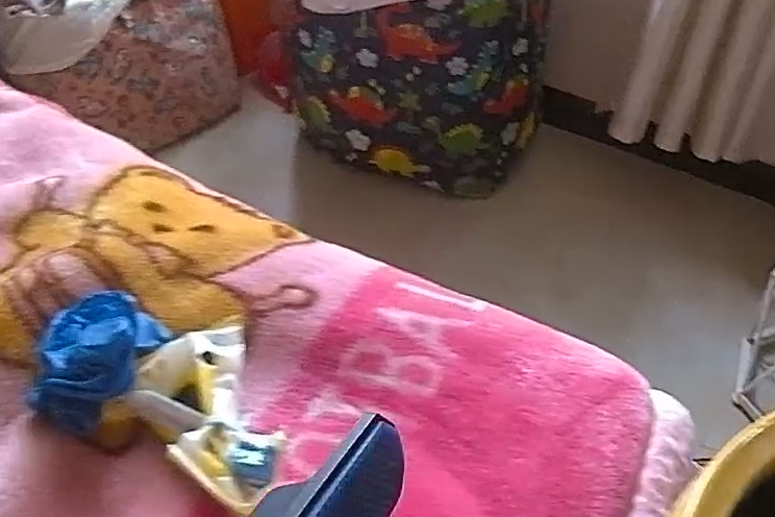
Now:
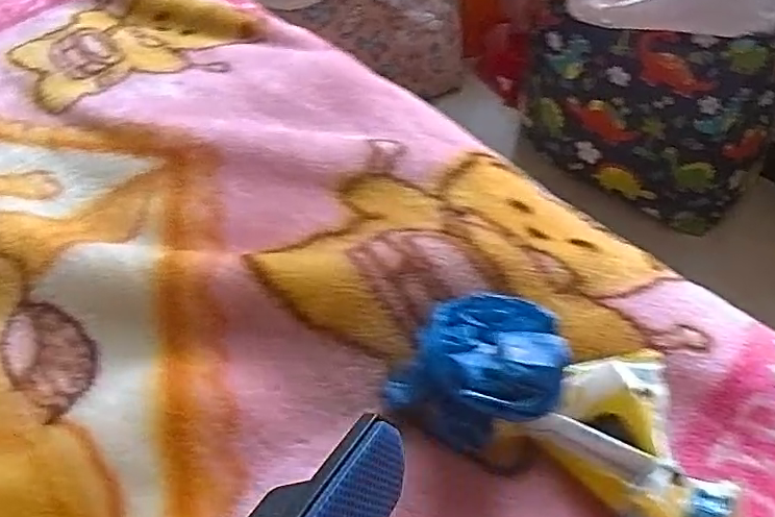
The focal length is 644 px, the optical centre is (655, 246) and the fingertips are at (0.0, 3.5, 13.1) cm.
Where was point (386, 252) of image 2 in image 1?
[28, 276]
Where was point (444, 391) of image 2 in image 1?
[44, 385]
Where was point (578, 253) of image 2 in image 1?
[197, 238]
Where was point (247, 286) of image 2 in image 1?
out of view
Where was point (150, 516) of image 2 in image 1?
out of view
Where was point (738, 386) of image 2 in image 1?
[338, 336]
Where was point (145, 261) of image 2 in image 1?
out of view
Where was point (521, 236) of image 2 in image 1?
[143, 233]
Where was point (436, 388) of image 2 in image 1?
[43, 383]
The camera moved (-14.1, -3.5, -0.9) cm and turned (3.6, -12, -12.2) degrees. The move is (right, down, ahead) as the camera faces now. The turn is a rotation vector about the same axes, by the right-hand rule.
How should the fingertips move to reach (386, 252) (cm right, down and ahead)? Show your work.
Same point in image 1: (28, 276)
Lens distortion: too large to triangulate
Estimated depth ≈ 27.2 cm
Right of the camera ≈ -12.1 cm
Down from the camera ≈ 0.3 cm
From the fingertips = (right, down, depth) - fingertips = (-12.1, 0.3, 27.2) - (0.0, 3.5, 13.1) = (-12.1, -3.2, 14.1) cm
Is that point where the fingertips would close? no
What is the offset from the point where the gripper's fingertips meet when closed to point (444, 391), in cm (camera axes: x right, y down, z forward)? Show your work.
Same point in image 1: (44, 385)
Lens distortion: too large to triangulate
Estimated depth ≈ 23.4 cm
Right of the camera ≈ -8.1 cm
Down from the camera ≈ 5.6 cm
From the fingertips = (right, down, depth) - fingertips = (-8.1, 5.6, 23.4) - (0.0, 3.5, 13.1) = (-8.1, 2.1, 10.3) cm
Is that point where the fingertips would close? no
